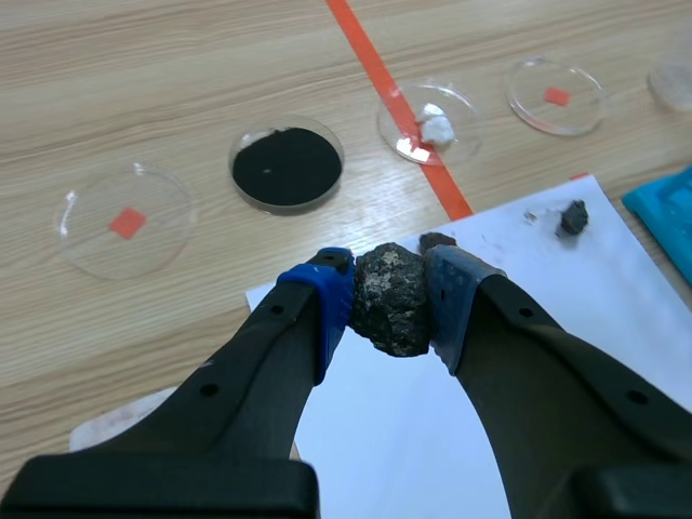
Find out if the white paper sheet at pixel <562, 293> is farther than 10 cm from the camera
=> yes
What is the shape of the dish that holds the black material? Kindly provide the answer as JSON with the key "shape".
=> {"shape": "round"}
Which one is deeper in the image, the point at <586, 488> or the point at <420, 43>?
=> the point at <420, 43>
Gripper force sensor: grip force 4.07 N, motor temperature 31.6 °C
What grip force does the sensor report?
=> The sensor reports a grip force of 4.07 N.
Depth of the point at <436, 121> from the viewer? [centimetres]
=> 34.0 cm
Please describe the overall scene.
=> A gripper holds a dark, rough, rock-like lump above a light wooden table on which a white sheet of paper lies. Several clear round dishes are arranged on the table, some with small red squares visible, one with black contents and one with a whitish lump. A strip of coloured tape crosses the table, and a blue object is partly visible at the right edge.
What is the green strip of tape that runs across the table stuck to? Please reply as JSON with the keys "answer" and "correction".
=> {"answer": "the table surface", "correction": "The strip of tape is orange-red, not green."}
